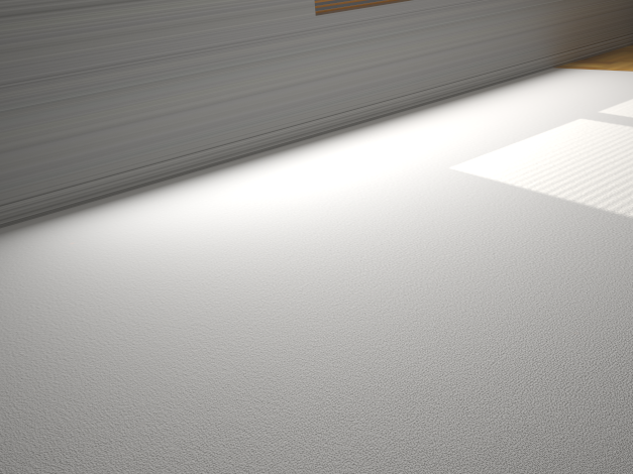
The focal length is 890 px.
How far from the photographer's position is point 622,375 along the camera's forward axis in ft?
7.08

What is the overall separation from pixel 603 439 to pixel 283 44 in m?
3.26

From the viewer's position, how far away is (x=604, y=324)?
243 centimetres

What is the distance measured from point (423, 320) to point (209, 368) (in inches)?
24.5

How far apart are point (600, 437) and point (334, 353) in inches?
28.9

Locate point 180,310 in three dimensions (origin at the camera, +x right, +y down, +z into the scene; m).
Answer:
(-0.42, 0.22, 2.75)

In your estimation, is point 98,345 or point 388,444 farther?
point 98,345

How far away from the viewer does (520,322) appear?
249cm

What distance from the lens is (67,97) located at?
3865 mm

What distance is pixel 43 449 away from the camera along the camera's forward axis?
203 centimetres

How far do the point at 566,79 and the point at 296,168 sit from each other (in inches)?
107

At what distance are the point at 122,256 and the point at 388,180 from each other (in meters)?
1.31

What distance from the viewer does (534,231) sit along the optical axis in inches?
126

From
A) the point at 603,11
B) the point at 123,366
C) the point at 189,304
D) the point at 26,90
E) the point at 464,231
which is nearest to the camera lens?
the point at 123,366

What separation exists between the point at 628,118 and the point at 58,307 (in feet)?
10.9

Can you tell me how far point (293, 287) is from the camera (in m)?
2.85

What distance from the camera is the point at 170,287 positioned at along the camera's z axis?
2936mm

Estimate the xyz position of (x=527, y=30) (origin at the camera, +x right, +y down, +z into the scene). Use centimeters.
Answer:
(152, -148, 638)

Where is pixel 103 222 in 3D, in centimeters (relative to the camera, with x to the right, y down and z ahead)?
(-89, -6, 372)

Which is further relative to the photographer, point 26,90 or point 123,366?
point 26,90

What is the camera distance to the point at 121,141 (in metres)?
4.11

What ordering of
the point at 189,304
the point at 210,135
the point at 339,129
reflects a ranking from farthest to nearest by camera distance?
1. the point at 339,129
2. the point at 210,135
3. the point at 189,304

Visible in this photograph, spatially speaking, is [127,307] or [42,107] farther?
[42,107]
